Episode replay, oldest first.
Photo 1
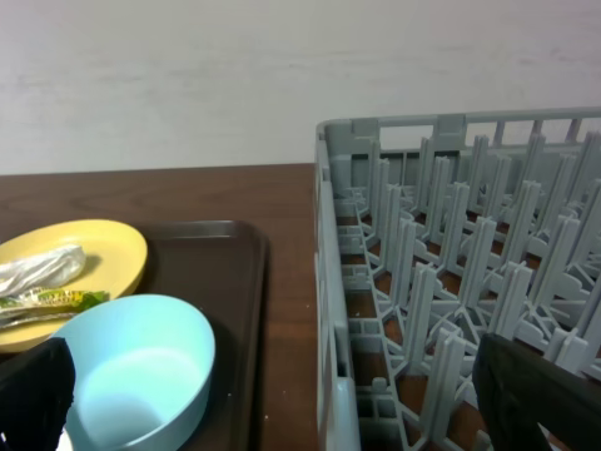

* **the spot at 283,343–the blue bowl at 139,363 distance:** 4.2 inches
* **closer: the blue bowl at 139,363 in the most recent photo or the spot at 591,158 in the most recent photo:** the blue bowl at 139,363 in the most recent photo
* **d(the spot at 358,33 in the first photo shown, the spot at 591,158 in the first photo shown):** 11.5 inches
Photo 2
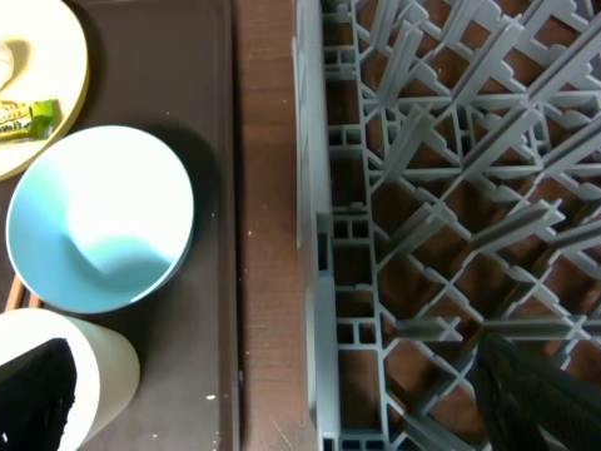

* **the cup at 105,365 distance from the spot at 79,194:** 5.2 inches
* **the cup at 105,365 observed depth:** 7.7 inches
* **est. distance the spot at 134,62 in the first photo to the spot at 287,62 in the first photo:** 8.1 inches
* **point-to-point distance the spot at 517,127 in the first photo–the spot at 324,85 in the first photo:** 9.3 inches
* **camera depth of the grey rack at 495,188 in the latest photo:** 11.1 inches
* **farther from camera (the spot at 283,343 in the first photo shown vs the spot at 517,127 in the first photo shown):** the spot at 517,127 in the first photo shown
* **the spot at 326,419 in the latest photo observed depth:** 6.4 inches
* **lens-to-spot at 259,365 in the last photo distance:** 10.3 inches
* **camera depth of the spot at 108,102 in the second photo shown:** 12.2 inches
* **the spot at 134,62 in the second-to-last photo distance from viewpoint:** 20.7 inches
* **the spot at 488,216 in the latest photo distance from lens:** 11.2 inches
